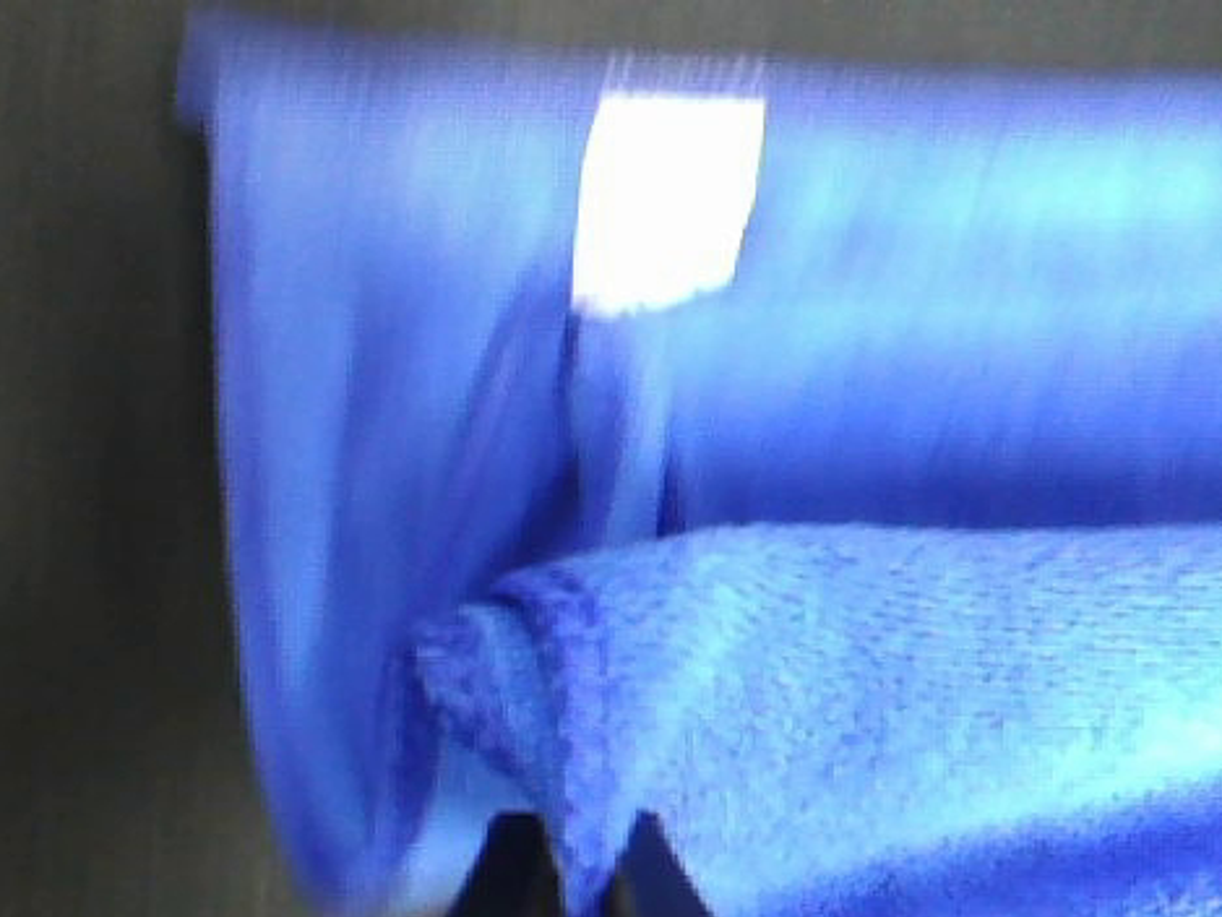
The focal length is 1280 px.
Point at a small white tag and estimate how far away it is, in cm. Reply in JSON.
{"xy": [668, 204], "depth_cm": 18.8}
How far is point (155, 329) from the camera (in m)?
0.170
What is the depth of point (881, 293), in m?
0.201
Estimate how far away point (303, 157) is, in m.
0.171
